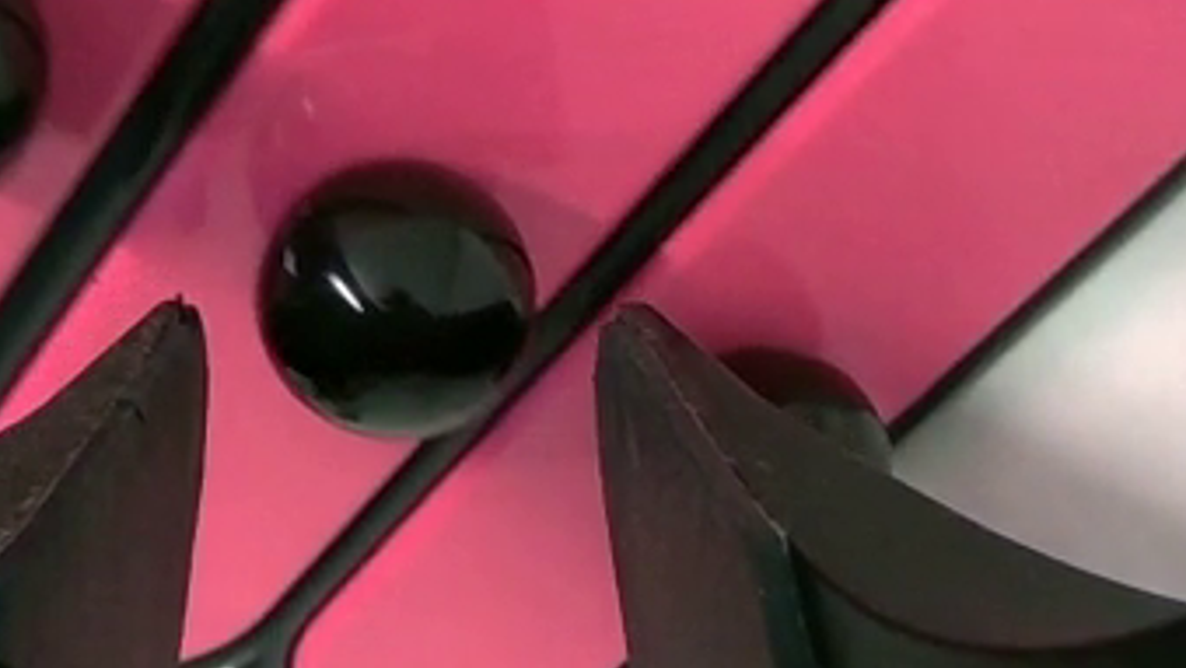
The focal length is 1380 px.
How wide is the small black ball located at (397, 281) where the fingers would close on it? 29 millimetres
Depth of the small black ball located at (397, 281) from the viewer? 145 millimetres
